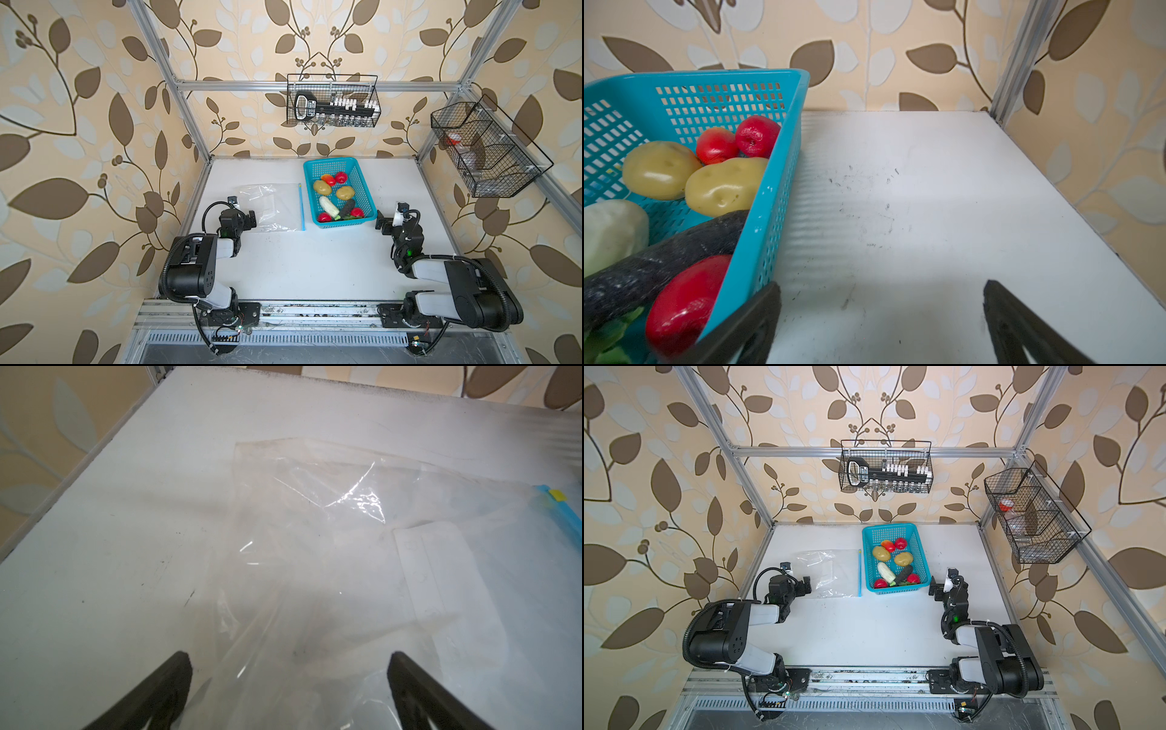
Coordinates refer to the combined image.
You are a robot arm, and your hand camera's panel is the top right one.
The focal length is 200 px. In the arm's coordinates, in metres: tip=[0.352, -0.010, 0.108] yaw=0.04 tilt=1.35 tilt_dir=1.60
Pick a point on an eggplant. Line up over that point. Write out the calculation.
Eggplant: at (663, 258)
Where the gripper would land: (875, 352)
Offset right in the picture ≈ -0.153 m
Offset up in the picture ≈ 0.038 m
Picture right, in the arm's axes = (cos(yaw), sin(yaw)) = (cos(0.04), sin(0.04)) = (0.999, 0.040)
Picture up, in the arm's axes = (-sin(yaw), cos(yaw)) = (-0.040, 0.999)
Move = offset right × picture right + offset up × picture up = -0.153 × (0.999, 0.040) + 0.038 × (-0.040, 0.999) = (-0.154, 0.032) m
Target = tip + move = (0.352, -0.010) + (-0.154, 0.032) = (0.198, 0.022) m
Length of the move = √((-0.154)² + 0.032²) = 0.157 m
Lined up before moving (within 0.02 m)? 0.157 ≥ 0.02, so no
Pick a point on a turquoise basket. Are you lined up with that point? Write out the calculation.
Turquoise basket: at (710, 75)
Where the gripper would land: (875, 352)
Offset right in the picture ≈ -0.242 m
Offset up in the picture ≈ 0.272 m
Picture right, in the arm's axes = (cos(yaw), sin(yaw)) = (cos(0.04), sin(0.04)) = (0.999, 0.040)
Picture up, in the arm's axes = (-sin(yaw), cos(yaw)) = (-0.040, 0.999)
Move = offset right × picture right + offset up × picture up = -0.242 × (0.999, 0.040) + 0.272 × (-0.040, 0.999) = (-0.253, 0.262) m
Target = tip + move = (0.352, -0.010) + (-0.253, 0.262) = (0.099, 0.252) m
Length of the move = √((-0.253)² + 0.262²) = 0.364 m
Lined up (within 0.02 m)? 0.364 ≥ 0.02, so no
